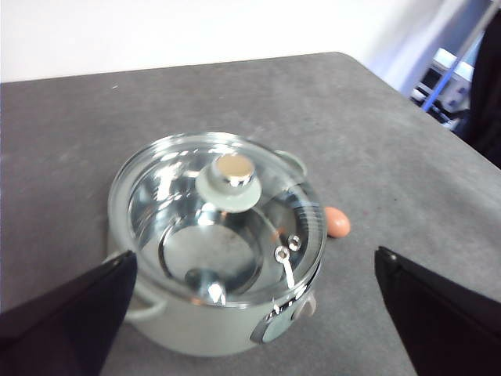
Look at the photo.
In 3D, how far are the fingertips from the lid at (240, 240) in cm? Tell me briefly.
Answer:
Estimated at 38.4 centimeters.
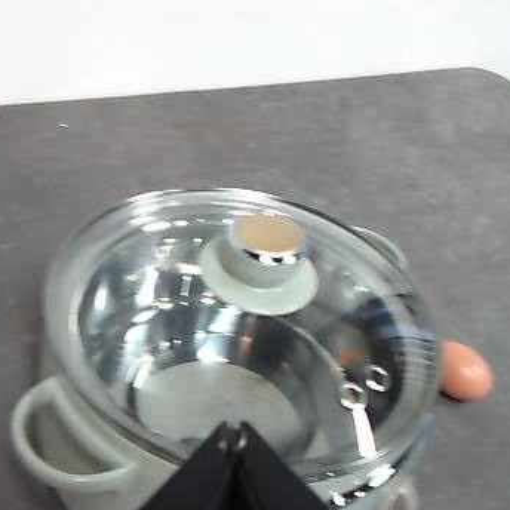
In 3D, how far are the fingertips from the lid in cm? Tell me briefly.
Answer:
Estimated at 39.4 centimeters.
